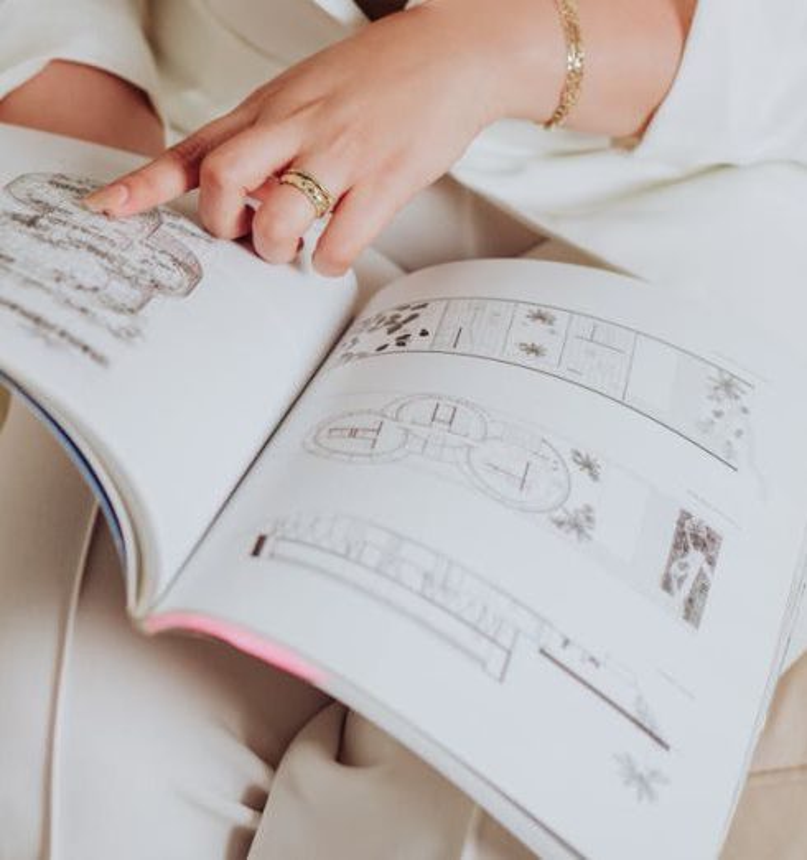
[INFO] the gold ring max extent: 0.02 meters
